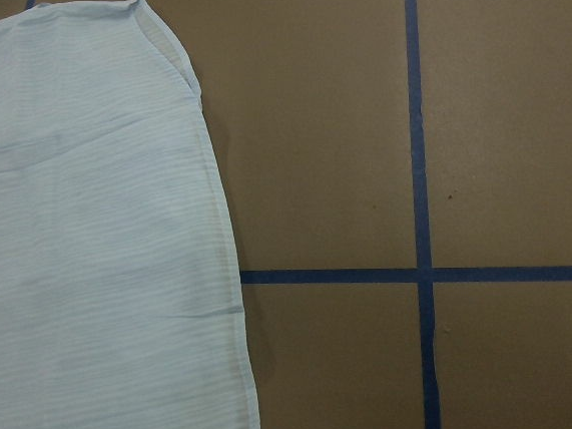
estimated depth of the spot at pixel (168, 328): 34cm.
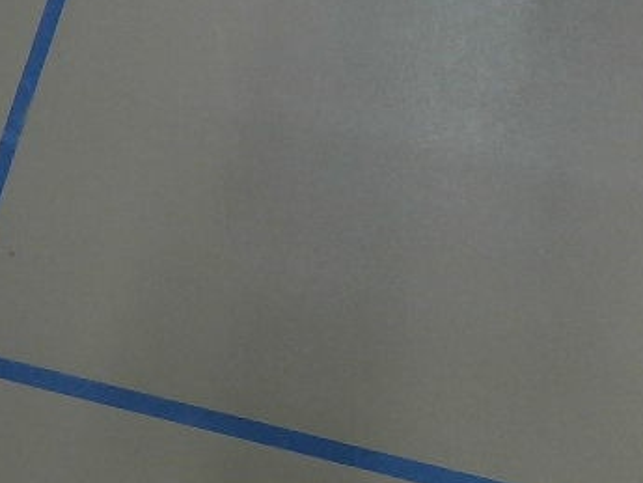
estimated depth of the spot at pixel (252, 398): 42cm.
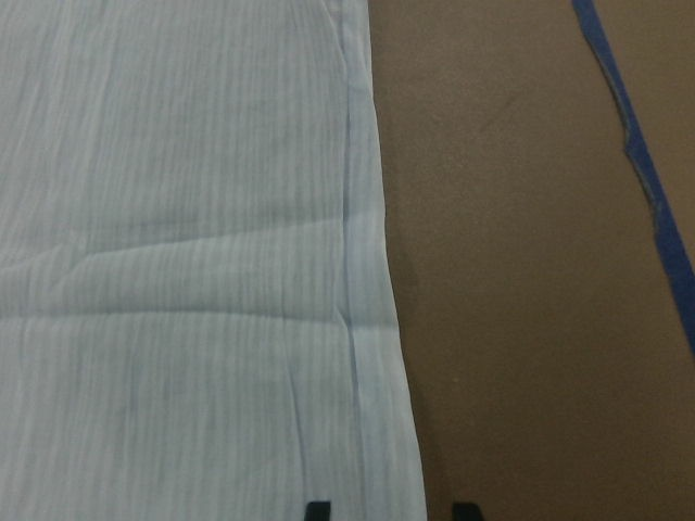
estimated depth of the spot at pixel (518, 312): 18cm.
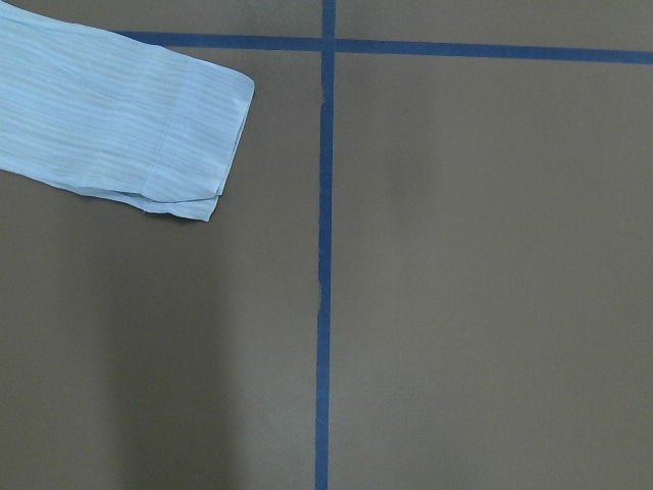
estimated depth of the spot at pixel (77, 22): 35cm.
